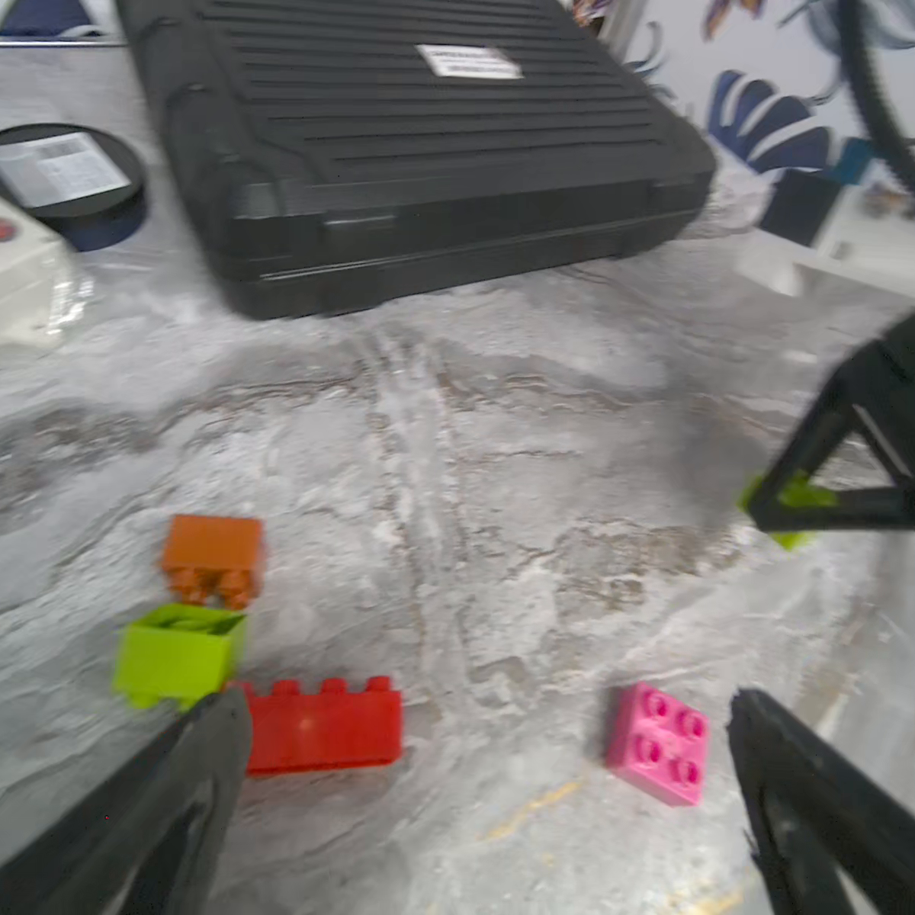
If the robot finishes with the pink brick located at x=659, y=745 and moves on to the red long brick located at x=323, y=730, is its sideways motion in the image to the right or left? Left.
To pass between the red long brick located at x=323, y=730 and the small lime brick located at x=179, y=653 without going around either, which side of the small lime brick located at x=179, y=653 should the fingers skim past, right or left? Right.
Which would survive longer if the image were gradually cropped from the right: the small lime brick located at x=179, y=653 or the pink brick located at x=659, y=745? The small lime brick.
